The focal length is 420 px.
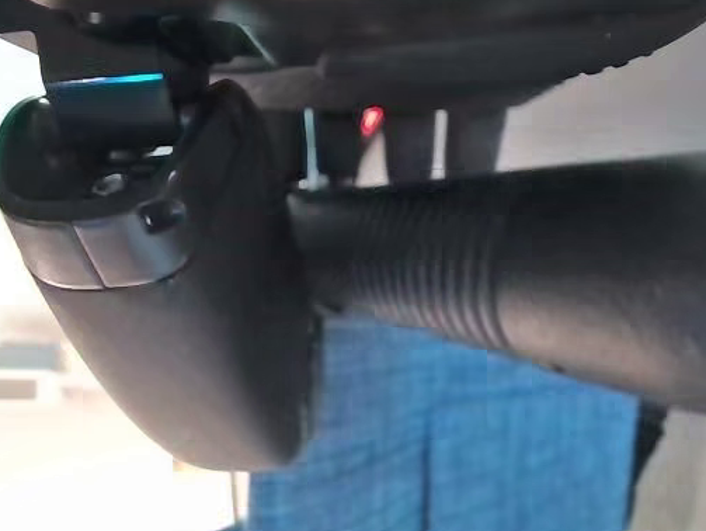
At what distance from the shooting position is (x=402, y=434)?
18.5cm

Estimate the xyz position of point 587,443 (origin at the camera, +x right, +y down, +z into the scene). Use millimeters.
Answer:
(152, 115, 279)

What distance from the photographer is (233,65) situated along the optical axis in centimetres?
7.4

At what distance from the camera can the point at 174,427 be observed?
7.7cm

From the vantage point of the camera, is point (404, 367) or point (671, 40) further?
point (404, 367)

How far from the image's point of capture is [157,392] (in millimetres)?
71

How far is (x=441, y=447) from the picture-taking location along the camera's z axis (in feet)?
0.659

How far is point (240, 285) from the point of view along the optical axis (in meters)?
0.070

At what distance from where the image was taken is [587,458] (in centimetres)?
27.7

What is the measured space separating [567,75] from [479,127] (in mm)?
52

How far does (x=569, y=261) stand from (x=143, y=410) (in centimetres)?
7.7

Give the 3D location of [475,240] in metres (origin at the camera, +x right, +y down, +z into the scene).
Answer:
(0.023, -0.005, 0.079)

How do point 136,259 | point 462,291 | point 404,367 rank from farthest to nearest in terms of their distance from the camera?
point 404,367, point 462,291, point 136,259

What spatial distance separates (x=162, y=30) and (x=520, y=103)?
2.89 inches

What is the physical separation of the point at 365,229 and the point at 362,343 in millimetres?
91

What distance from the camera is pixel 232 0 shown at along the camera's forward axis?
51 millimetres

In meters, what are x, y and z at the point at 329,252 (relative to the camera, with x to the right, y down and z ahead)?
(-0.006, -0.003, 0.097)

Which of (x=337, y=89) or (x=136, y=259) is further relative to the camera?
(x=337, y=89)

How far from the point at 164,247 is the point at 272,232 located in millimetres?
25

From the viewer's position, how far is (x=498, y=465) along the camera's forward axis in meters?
0.226

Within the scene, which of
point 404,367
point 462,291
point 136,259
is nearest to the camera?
point 136,259

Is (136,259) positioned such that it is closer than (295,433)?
Yes

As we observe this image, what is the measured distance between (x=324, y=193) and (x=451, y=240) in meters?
0.040
